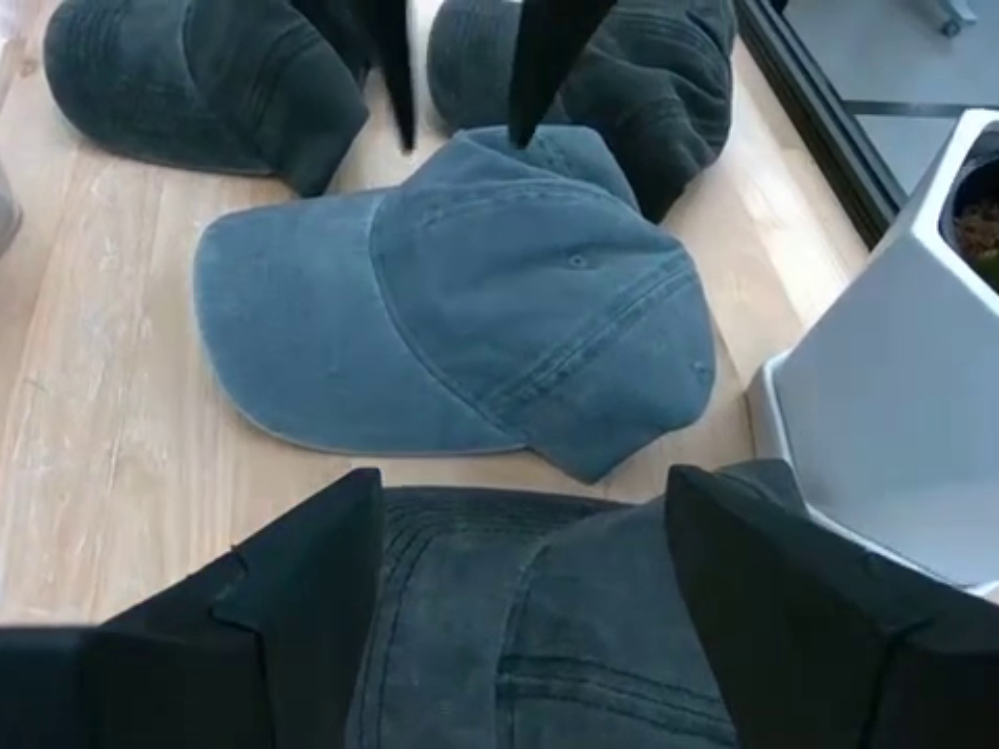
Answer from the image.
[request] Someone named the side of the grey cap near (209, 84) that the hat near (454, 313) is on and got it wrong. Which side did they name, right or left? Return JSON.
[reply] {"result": "left"}
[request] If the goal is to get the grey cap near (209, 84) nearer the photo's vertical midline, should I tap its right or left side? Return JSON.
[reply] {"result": "left"}
